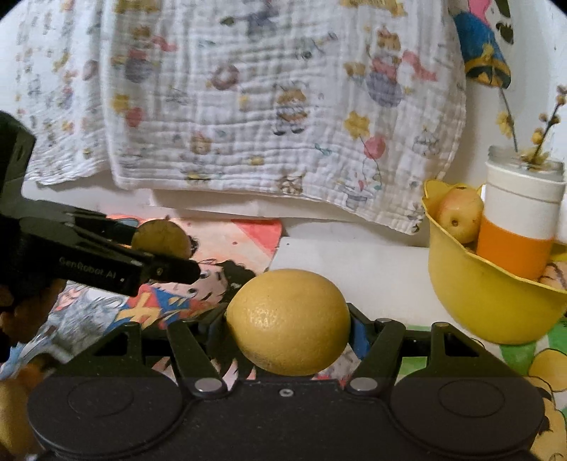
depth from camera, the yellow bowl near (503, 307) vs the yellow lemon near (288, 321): farther
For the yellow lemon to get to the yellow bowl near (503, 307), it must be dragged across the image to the right.
